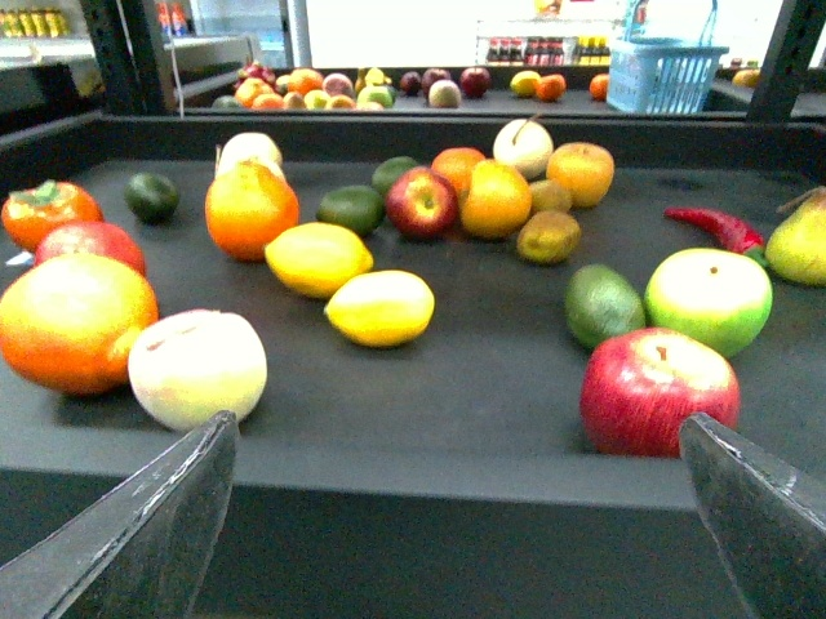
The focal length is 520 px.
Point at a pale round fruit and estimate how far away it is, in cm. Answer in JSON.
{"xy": [196, 368], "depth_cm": 28.2}
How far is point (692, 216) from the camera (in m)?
0.63
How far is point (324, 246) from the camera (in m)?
0.45
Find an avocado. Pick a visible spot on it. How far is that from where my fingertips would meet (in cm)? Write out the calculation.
Where the fingertips would meet: pixel (453, 431), depth: about 10.0 cm
Avocado: pixel (600, 303), depth: about 38.0 cm
Ahead = object depth - fingertip depth = 38.0 - 10.0 = 28.0 cm
Right of the fingertips: about 13.1 cm
Down from the fingertips: about -3.2 cm
Straight-line distance = sqrt(ahead^2 + right^2 + down^2) = sqrt(28.0^2 + 13.1^2 + (-3.2)^2) = 31.1 cm
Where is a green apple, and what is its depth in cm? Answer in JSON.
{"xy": [707, 297], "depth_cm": 35.8}
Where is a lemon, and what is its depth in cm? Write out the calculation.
Position in the image: (381, 307)
Opposite edges: (324, 308), (434, 308)
Size in the image = 434 - 324 = 110 px
True size: about 8.5 cm
Depth = focal length * true size / size in the image = 520 * 8.5 / 110 = 40.2 cm
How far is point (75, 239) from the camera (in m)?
0.41
